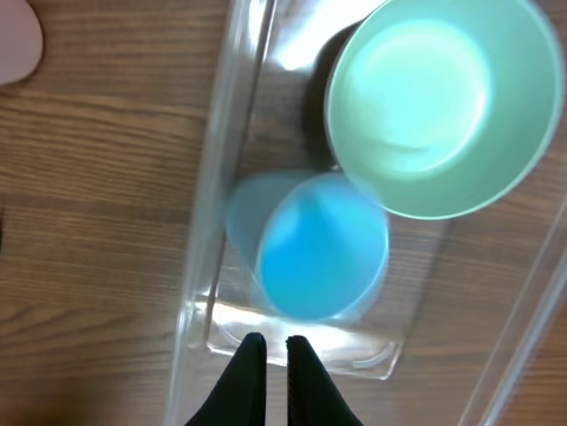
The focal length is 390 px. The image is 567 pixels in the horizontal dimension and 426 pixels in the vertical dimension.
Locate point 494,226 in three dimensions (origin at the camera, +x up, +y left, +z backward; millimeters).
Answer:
(-10, -159, -290)

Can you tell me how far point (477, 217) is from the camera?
0.29 meters

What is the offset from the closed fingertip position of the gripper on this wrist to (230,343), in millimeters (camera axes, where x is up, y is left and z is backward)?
(-73, 41, -218)

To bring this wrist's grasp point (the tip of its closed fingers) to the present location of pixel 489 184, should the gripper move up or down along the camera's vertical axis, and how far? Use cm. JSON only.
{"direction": "up", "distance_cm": 5.0}

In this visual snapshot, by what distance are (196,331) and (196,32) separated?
0.724 feet

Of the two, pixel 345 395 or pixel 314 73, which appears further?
pixel 345 395

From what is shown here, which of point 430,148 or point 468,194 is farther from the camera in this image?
point 430,148

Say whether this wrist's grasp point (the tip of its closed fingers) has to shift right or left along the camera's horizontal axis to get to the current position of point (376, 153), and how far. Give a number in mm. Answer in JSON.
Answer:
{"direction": "right", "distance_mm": 61}

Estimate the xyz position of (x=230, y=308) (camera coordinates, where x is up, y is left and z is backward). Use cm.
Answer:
(-7.5, 4.2, -30.3)

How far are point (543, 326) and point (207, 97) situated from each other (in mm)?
325

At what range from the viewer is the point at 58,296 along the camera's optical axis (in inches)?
11.58

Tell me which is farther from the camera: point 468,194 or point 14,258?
point 14,258

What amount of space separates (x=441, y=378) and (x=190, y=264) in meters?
0.24

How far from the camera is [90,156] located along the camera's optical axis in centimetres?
26.2

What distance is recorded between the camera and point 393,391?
335 mm

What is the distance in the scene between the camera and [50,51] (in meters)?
0.24

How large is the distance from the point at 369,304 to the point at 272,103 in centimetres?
17.2

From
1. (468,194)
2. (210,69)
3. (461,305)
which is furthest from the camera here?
(461,305)

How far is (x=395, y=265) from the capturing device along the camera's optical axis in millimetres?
297

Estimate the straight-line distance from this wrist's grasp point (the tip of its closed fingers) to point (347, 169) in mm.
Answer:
143

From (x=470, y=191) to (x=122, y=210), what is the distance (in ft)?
0.76

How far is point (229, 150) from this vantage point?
265 millimetres

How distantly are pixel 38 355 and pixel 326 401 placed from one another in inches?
13.20

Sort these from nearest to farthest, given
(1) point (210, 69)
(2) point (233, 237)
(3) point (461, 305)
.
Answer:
1. (1) point (210, 69)
2. (2) point (233, 237)
3. (3) point (461, 305)

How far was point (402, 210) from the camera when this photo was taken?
219mm

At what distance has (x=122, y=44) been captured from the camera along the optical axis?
24.2 cm

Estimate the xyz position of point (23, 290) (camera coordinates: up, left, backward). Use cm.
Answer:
(-6.0, 20.1, -29.1)
